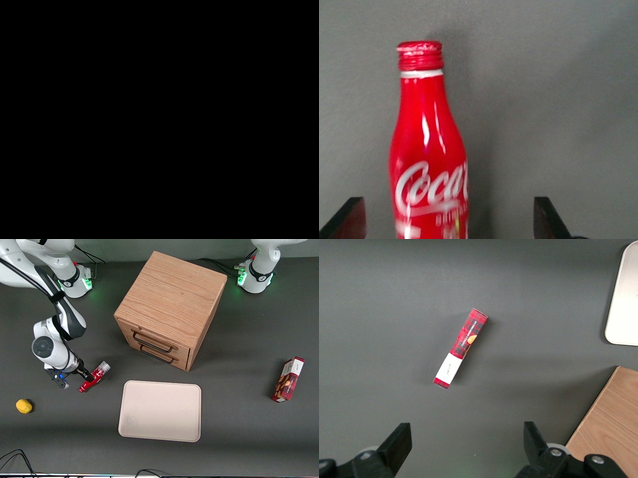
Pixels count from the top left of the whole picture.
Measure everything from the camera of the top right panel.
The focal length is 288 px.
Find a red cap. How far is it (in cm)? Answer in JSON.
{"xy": [420, 53], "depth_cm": 16.4}
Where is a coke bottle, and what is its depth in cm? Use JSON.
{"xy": [429, 171], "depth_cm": 16.1}
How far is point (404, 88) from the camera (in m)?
0.170
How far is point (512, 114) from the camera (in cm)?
21.5
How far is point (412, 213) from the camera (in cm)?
16.0
